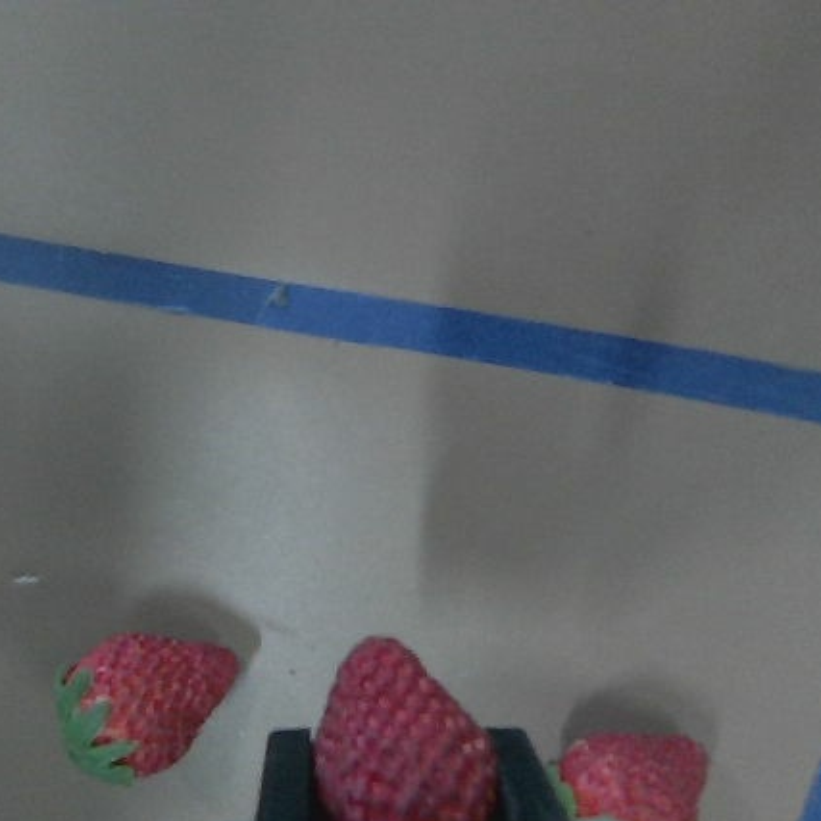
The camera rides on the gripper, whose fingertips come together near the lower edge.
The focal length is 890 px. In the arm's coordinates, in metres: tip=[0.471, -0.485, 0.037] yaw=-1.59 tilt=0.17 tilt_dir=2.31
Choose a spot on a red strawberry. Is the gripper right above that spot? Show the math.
Red strawberry: at (406, 768)
Where the gripper would land: (397, 785)
Error right in the picture ≈ 0.004 m
Error up in the picture ≈ 0.020 m
Picture right, in the arm's axes = (cos(yaw), sin(yaw)) = (cos(-1.59), sin(-1.59)) = (-0.019, -1.000)
Picture up, in the arm's axes = (-sin(yaw), cos(yaw)) = (1.000, -0.019)
Move = error right * picture right + error up * picture up = 0.004 * (-0.019, -1.000) + 0.020 * (1.000, -0.019) = (0.020, -0.004) m
Goal = tip + move = (0.471, -0.485) + (0.020, -0.004) = (0.491, -0.489) m
Length of the move = sqrt(0.020^2 + (-0.004)^2) = 0.02040 m
Lined up (within 0.02 m)? 0.02040 >= 0.02, so no
